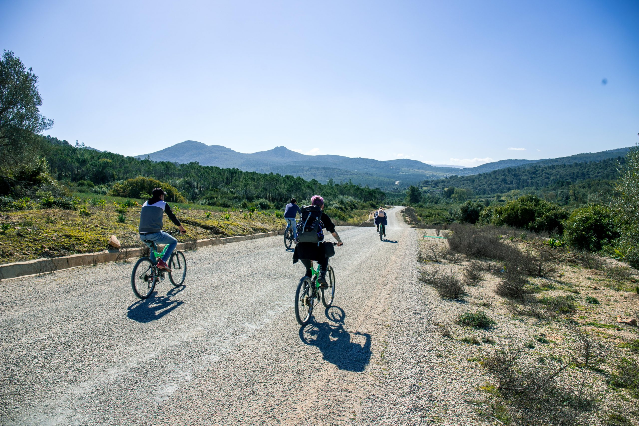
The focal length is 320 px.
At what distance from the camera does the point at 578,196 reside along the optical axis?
7181cm

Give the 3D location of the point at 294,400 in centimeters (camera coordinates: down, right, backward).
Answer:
(182, -24, -309)

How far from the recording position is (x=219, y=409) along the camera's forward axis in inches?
113

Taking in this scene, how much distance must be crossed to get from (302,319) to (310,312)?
0.22m

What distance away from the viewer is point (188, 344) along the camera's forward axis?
4117 mm

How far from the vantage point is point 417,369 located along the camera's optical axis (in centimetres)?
383

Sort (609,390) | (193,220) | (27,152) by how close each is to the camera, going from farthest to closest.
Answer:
(27,152) > (193,220) > (609,390)

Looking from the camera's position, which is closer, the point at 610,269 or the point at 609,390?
the point at 609,390

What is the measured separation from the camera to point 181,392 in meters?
3.09

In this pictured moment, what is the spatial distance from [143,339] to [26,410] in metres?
1.50

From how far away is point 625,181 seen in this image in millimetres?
10156

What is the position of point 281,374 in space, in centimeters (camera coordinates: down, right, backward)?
(179, -42, -354)

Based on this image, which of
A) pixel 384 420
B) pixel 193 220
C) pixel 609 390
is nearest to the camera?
pixel 384 420

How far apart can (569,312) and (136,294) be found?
8207mm

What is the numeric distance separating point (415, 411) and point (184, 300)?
4490mm

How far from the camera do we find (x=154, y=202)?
6.05 meters

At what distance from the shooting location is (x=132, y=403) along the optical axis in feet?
9.54

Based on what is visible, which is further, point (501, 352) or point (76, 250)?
point (76, 250)

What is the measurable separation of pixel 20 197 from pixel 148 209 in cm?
1430

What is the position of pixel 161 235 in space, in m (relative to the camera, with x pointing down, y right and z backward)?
(0.43, -3.06, -6.18)

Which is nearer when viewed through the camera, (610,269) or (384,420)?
(384,420)

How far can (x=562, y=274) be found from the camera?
31.8 feet

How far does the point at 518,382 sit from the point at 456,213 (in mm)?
64928
